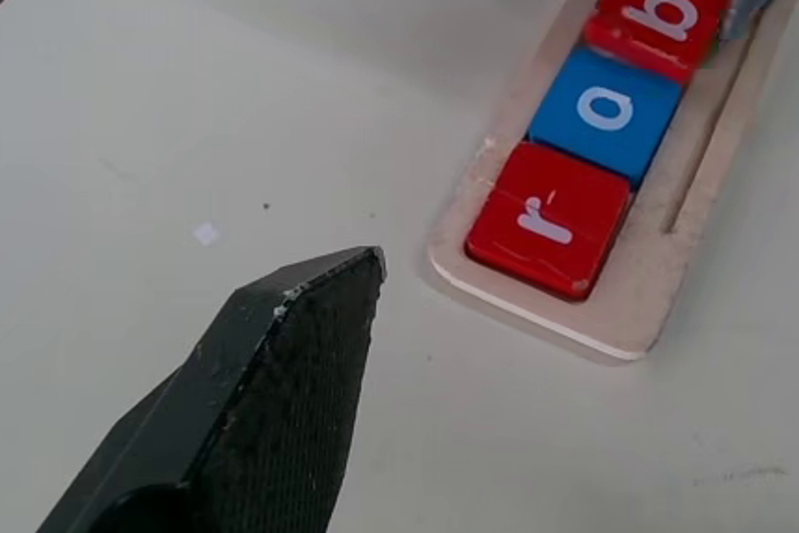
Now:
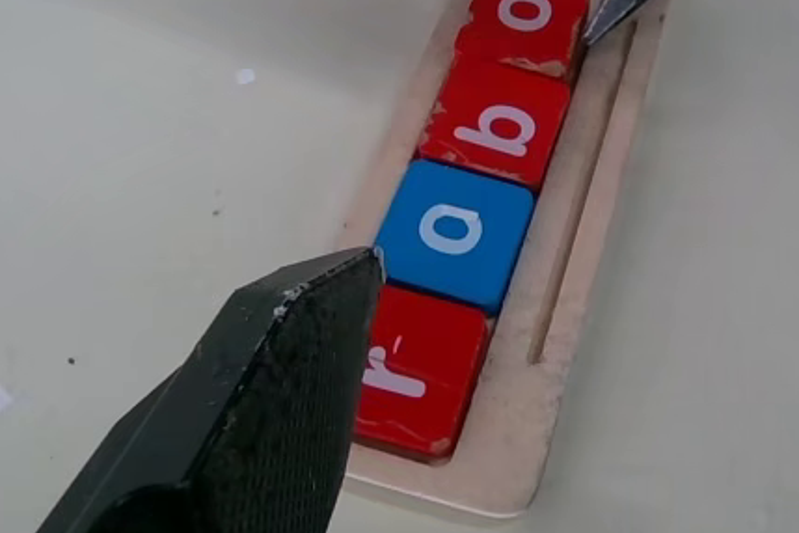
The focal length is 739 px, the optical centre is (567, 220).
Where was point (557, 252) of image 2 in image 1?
[696, 142]
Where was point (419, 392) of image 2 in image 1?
[566, 239]
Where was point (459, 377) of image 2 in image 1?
[601, 233]
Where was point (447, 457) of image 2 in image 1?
[584, 298]
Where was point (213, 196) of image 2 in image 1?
[396, 63]
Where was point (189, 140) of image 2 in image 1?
[379, 14]
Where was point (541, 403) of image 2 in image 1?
[670, 266]
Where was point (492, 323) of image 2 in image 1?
[633, 194]
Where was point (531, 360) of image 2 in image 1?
[664, 230]
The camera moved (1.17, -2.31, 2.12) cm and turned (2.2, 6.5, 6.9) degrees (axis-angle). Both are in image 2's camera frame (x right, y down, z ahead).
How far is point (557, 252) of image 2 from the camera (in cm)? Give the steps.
In image 1: (696, 142)
Lens distortion: small
With the camera's turn undone = (696, 142) rotated by (-2.2, -6.5, -6.9) degrees = (602, 162)
Shift in y = 162 - 252 = -90 px
Pixels from centre = 162 - 220 = -58 px
Depth = (focal length * move down - pixels from centre * move ahead) / shift = (739 * (-2.31) - (-58) * 2.12) / (-90) = (-1707.09 - (-122.96)) / (-90) = -1584.13 / (-90) = 17.6 cm
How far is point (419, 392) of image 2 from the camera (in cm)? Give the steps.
In image 1: (566, 239)
Lens distortion: small
With the camera's turn undone = (566, 239) rotated by (-2.2, -6.5, -6.9) degrees = (486, 273)
Shift in y = 273 - 392 = -119 px
Pixels from centre = 273 - 220 = 53 px
Depth = (focal length * move down - pixels from centre * move ahead) / shift = (739 * (-2.31) - 53 * 2.12) / (-119) = (-1707.09 - 112.36) / (-119) = -1819.45 / (-119) = 15.3 cm
